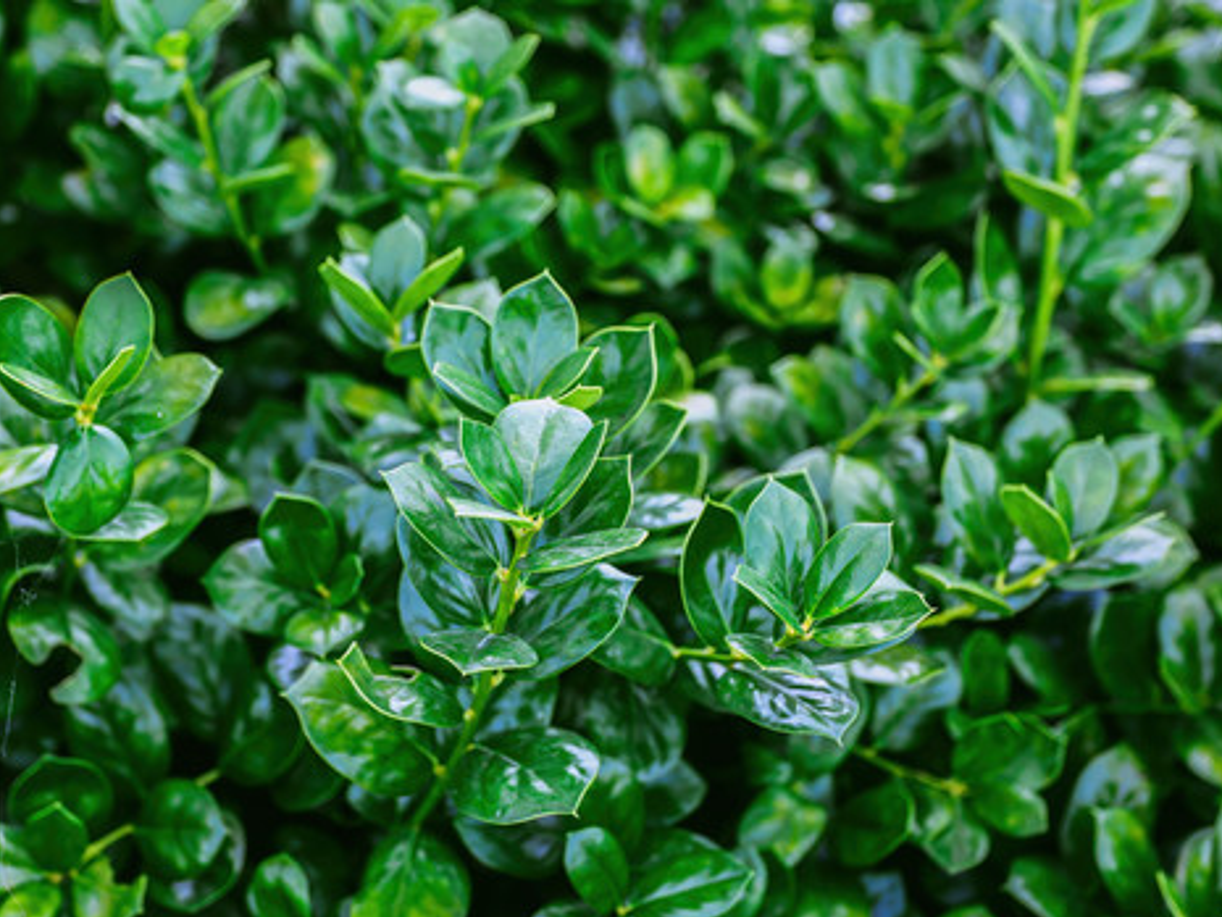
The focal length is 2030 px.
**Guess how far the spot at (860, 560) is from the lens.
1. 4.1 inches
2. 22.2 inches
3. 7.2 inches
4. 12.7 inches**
2

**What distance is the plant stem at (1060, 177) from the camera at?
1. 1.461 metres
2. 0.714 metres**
2

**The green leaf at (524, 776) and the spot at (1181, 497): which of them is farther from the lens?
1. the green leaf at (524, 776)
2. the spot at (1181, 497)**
2

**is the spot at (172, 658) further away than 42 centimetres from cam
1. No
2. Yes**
2

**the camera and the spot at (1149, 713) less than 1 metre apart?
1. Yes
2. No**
1

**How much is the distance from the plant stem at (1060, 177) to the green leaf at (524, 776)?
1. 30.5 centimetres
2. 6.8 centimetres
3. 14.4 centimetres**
1

